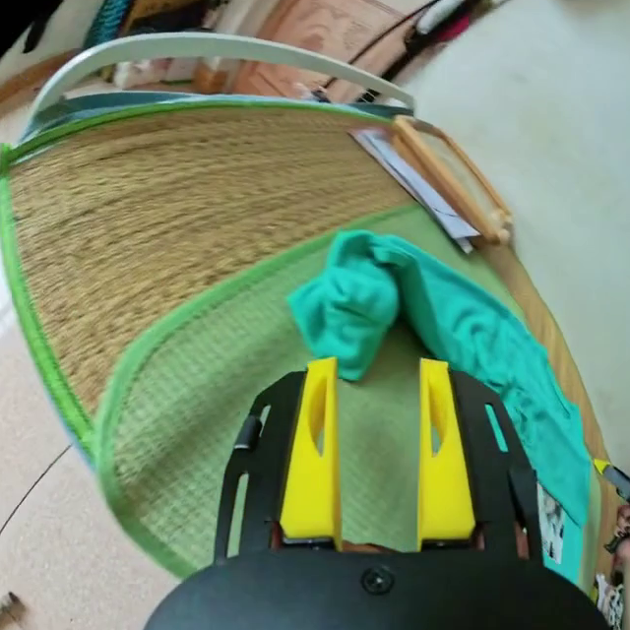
how far away is the spot at pixel 261,490 from the camera in this shot
=> 6.7 cm
Which is the far one, the spot at pixel 583,378 or the spot at pixel 580,270?
=> the spot at pixel 583,378
What's the range from the camera to the spot at pixel 496,605?
=> 2.4 cm
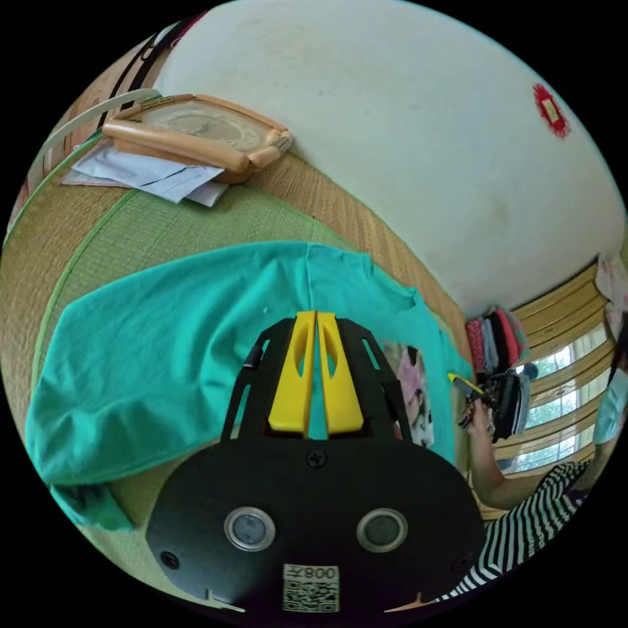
how far away is the spot at pixel 199,372 from the camera in this shot
=> 16.6 cm
Which is the far one, the spot at pixel 186,443 or the spot at pixel 188,271?
=> the spot at pixel 188,271
What's the range from the camera to the spot at pixel 161,243?
=> 16.5 cm
